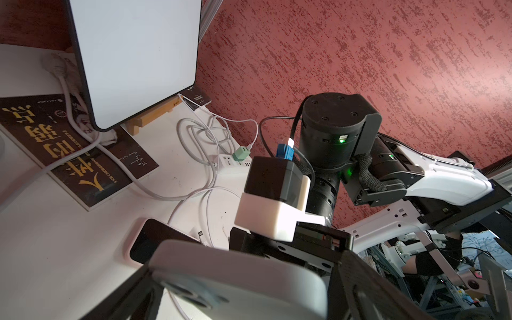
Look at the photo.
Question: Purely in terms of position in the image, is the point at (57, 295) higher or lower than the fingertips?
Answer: lower

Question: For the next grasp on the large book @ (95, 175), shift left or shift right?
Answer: left

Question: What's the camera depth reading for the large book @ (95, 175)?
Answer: roughly 0.305 metres

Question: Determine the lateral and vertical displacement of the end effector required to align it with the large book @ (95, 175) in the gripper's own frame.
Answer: 0.270 metres left, then 0.073 metres down

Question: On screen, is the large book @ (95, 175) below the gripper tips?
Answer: no

